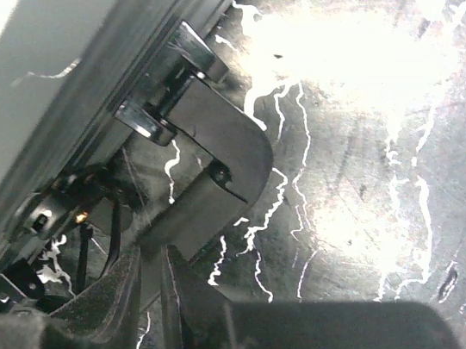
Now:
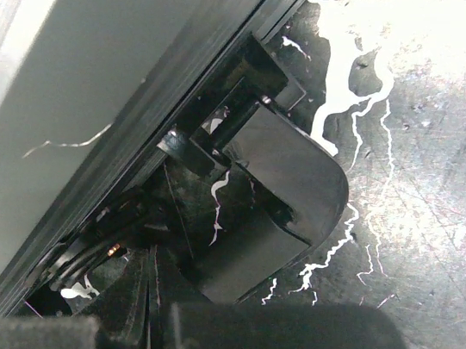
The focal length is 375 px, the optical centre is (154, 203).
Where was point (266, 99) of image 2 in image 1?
[200, 75]
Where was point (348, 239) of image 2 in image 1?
[281, 201]
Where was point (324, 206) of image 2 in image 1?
[254, 166]
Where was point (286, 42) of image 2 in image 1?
[218, 40]
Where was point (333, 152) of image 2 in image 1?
[262, 127]
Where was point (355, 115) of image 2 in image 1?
[277, 97]
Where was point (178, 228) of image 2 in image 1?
[138, 205]
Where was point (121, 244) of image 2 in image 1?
[88, 214]
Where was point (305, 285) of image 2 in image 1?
[250, 247]
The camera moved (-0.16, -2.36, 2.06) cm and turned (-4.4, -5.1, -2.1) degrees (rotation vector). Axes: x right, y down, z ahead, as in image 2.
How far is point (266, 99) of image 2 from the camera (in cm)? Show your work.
Match in image 1: (200, 75)
Lens distortion: small
Corrected for the turn = (200, 75) rotated by (4.4, 5.1, 2.1) degrees = (242, 42)
Disparity in y = 42 − 99 = -57 px
Pixels from centre = 42 − 203 = -161 px
Depth = (focal length × move down − pixels from centre × move ahead) / disparity = (375 × (-2.36) − (-161) × 2.06) / (-57) = (-885 − (-331.66)) / (-57) = -553.34 / (-57) = 9.7 cm
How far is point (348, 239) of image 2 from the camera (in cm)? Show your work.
Match in image 1: (281, 201)
Lens distortion: small
Corrected for the turn = (281, 201) rotated by (4.4, 5.1, 2.1) degrees = (320, 177)
Disparity in y = 177 − 239 = -62 px
Pixels from centre = 177 − 203 = -26 px
Depth = (focal length × move down − pixels from centre × move ahead) / disparity = (375 × (-2.36) − (-26) × 2.06) / (-62) = (-885 − (-53.56)) / (-62) = -831.44 / (-62) = 13.4 cm
